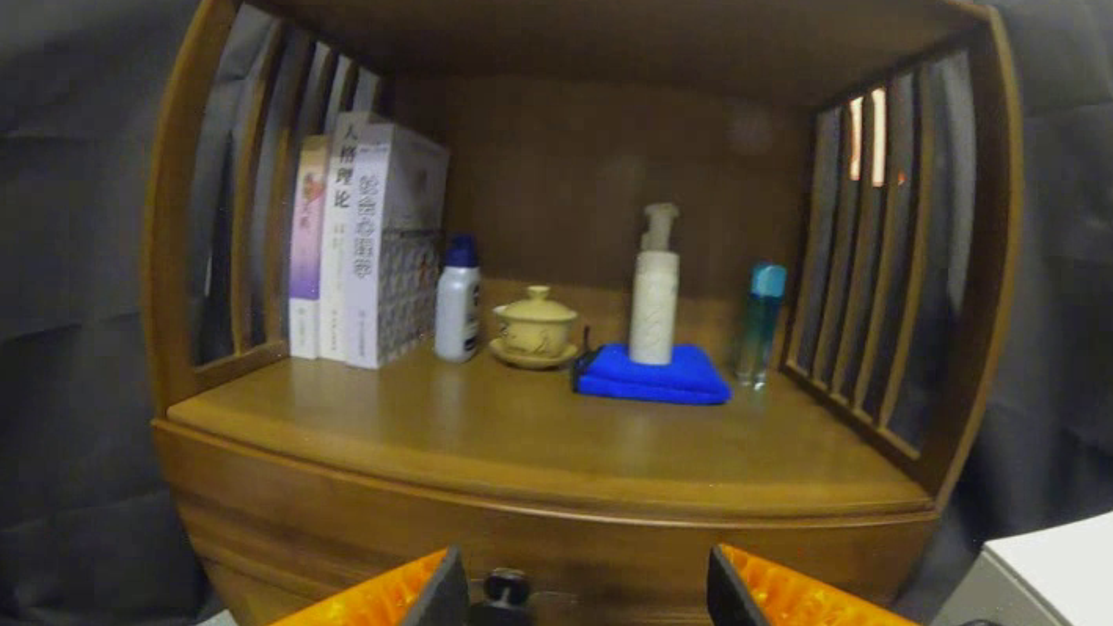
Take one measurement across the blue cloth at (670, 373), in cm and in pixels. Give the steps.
True size ~ 12.7 cm
Opposite edges: (584, 372), (719, 375)
Size in pixels = sqrt((719 - 584)**2 + (375 - 372)**2) = 135 px
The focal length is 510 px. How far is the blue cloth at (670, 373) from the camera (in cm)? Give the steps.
Distance from the camera = focal length * true size / size in pixels = 510 * 12.7 / 135 = 48.0 cm
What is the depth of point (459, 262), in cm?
47.5
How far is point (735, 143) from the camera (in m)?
0.548
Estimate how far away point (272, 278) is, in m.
0.400
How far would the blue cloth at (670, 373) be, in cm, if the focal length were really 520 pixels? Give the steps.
Distance from the camera = focal length * true size / size in pixels = 520 * 12.7 / 135 = 48.9 cm
